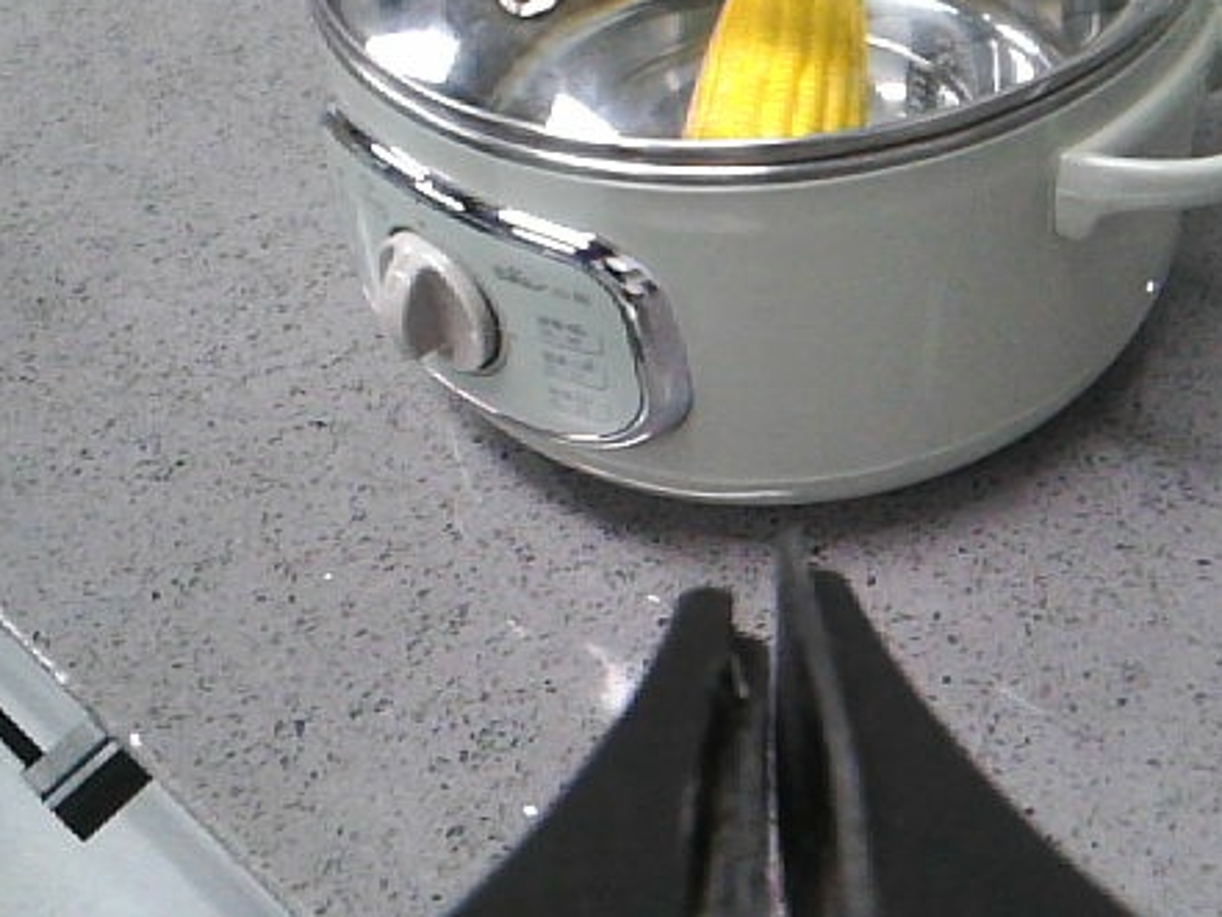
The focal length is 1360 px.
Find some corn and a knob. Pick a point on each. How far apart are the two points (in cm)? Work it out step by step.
Corn: at (782, 73), depth ≈ 37.7 cm
Knob: at (430, 303), depth ≈ 32.9 cm
Offset in the image plane ≈ 10.8 cm
Depth offset = 37.7 - 32.9 = 4.8 cm
Distance = sqrt(offset in the image plane^2 + depth offset^2) = sqrt(10.8^2 + 4.8^2) = 11.8 cm
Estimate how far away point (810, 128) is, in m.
0.361
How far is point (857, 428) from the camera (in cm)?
33.8
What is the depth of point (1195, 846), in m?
0.317
